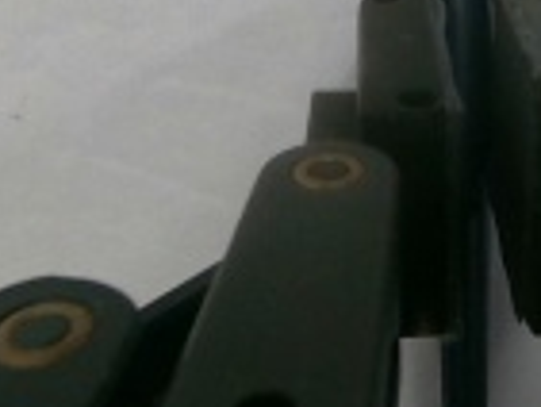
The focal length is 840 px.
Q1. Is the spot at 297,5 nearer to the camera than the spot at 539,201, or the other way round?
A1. the spot at 539,201

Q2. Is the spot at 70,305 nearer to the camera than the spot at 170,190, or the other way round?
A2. the spot at 70,305

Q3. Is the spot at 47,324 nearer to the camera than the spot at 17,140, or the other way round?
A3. the spot at 47,324

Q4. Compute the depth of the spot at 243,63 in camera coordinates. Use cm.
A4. approx. 11.0cm

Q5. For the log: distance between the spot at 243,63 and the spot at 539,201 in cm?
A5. approx. 4.7cm

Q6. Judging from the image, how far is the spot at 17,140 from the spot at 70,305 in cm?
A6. approx. 5.2cm

